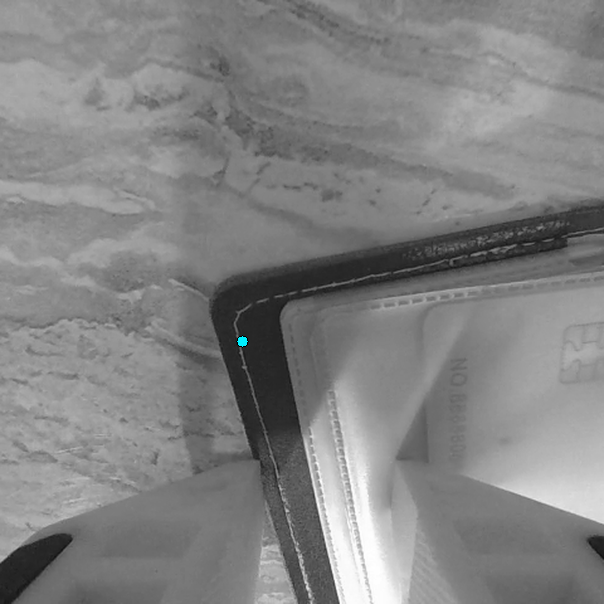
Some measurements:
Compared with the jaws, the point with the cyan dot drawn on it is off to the left.
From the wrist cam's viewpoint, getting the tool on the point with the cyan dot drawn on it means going up.
